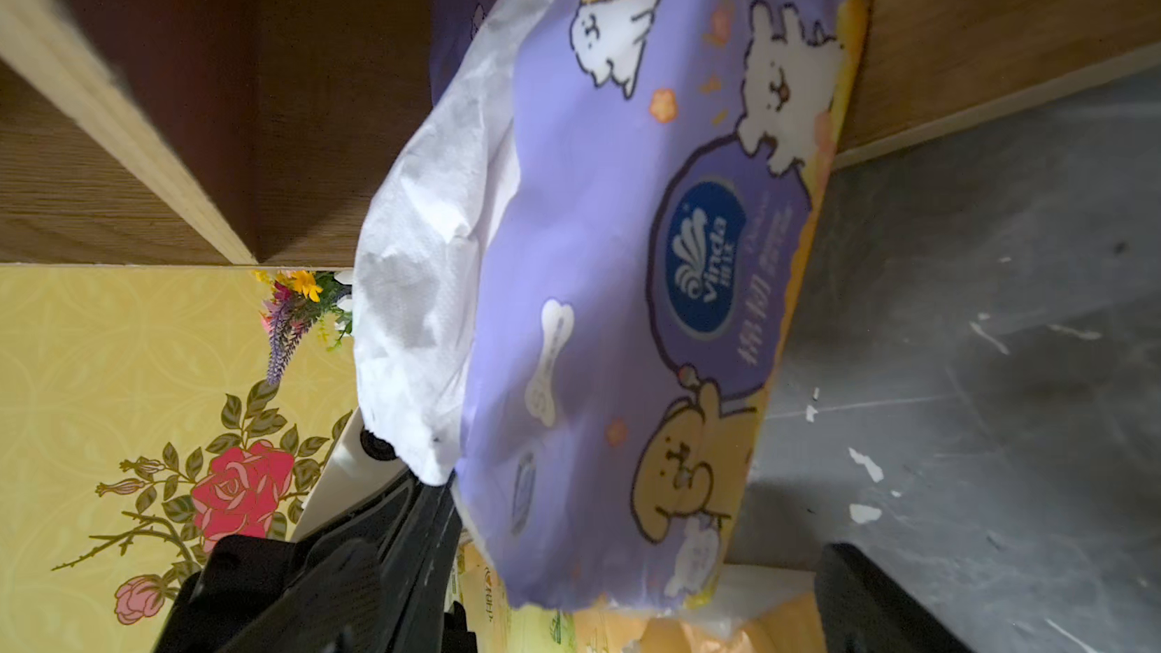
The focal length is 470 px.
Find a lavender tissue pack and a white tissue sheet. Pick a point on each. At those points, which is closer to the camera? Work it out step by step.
Lavender tissue pack: pixel (689, 59), depth ≈ 8.7 cm
White tissue sheet: pixel (438, 207), depth ≈ 12.7 cm
Depths: 8.7 < 12.7
Answer: lavender tissue pack
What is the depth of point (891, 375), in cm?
13.2
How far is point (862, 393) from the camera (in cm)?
13.9
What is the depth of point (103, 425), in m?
0.591
